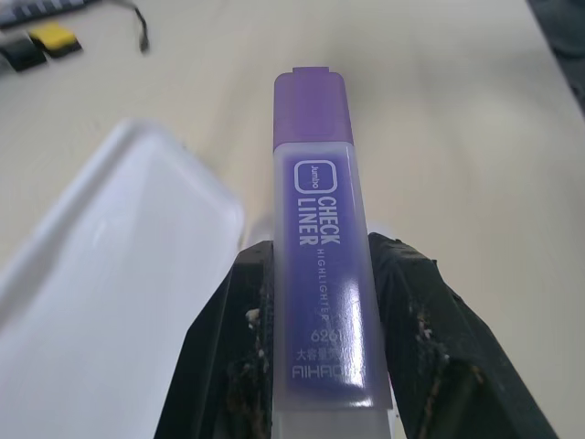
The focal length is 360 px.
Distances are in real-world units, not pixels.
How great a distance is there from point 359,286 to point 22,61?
1.692 feet

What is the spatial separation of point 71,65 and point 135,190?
14.45 inches

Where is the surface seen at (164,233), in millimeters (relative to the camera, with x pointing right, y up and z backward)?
(-61, -5, -174)

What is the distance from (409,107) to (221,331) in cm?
29.5

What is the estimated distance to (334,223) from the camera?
0.299 ft

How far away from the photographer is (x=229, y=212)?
0.696 feet

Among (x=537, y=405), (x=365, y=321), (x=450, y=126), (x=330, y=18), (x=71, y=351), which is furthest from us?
(x=330, y=18)

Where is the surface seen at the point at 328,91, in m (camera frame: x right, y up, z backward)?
(0.012, 0.043, -0.120)

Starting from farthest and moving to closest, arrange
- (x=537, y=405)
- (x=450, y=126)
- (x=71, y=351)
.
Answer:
(x=450, y=126) → (x=71, y=351) → (x=537, y=405)

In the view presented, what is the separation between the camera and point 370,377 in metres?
0.075

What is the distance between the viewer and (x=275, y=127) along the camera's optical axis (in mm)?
116

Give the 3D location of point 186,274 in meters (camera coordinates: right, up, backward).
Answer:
(-0.052, -0.026, -0.177)

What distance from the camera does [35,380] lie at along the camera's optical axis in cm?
11.6

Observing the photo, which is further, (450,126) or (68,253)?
(450,126)

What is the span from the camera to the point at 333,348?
0.077 metres

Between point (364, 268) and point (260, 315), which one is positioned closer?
point (260, 315)

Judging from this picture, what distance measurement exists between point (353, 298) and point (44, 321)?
0.353 feet

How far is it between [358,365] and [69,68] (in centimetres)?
49.3

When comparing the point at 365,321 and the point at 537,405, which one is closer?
the point at 537,405

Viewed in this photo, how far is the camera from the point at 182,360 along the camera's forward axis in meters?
0.061

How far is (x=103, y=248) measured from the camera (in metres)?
0.147

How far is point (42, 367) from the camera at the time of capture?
0.119 meters

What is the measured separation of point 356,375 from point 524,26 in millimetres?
465
